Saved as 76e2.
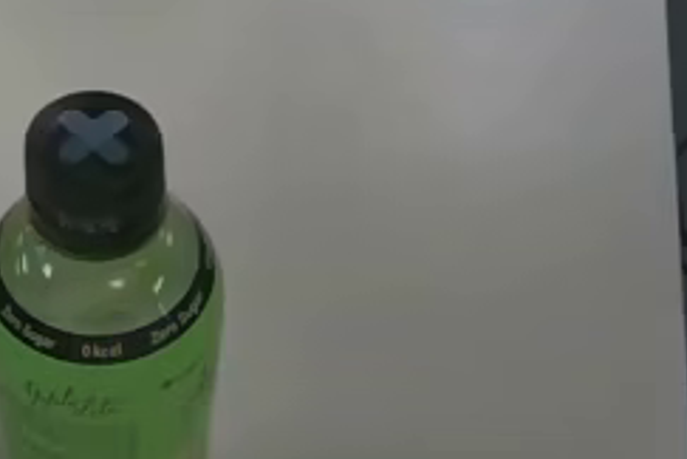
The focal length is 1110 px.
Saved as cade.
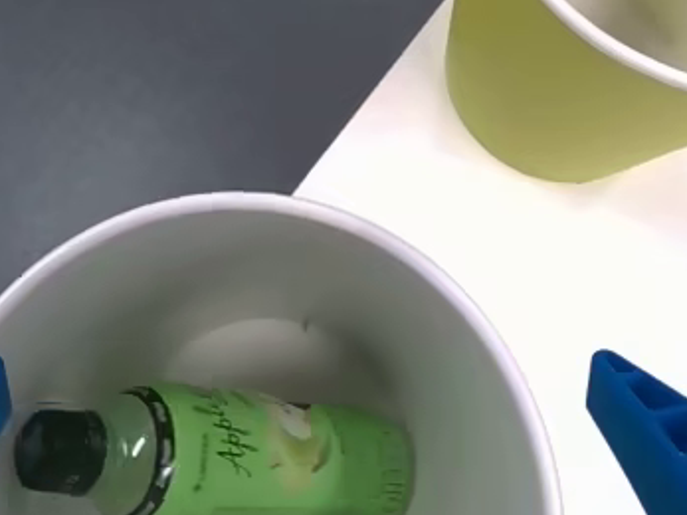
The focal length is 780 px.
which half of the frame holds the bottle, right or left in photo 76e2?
left
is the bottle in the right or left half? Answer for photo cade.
left
